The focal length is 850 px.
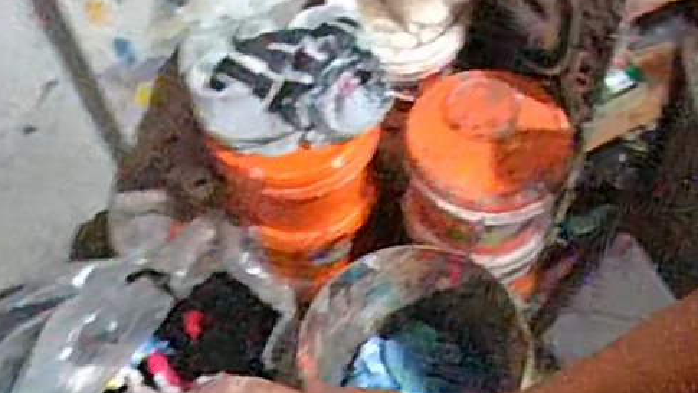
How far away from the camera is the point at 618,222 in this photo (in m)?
1.360

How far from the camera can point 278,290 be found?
3.988ft

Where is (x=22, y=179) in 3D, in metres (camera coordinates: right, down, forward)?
(-0.481, -0.026, 1.327)

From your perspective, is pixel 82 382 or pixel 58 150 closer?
pixel 82 382

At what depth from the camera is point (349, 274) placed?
1.203m

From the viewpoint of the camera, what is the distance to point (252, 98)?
1.080m

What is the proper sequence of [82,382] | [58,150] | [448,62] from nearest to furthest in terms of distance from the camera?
[82,382] → [448,62] → [58,150]

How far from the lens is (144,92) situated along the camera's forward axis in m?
1.239

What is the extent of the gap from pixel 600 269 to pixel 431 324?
0.994ft

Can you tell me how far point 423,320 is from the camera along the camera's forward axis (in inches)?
54.43

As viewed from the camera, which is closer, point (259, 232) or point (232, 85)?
point (232, 85)

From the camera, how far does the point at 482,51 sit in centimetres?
120.8

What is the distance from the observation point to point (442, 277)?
3.970 feet

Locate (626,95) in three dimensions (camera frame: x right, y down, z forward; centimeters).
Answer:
(41.3, -15.0, 122.2)

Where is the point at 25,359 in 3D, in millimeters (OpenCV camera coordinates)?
(-421, 214, 1169)

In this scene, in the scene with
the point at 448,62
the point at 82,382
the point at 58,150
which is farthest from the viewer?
the point at 58,150

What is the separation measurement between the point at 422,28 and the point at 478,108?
0.137 m

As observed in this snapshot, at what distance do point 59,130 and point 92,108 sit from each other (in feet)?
0.204

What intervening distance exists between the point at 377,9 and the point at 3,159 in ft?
1.902

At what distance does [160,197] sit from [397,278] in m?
0.393

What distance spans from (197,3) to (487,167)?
44.1 centimetres

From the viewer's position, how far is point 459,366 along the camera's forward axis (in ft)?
4.573

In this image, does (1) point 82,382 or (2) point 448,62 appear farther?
(2) point 448,62
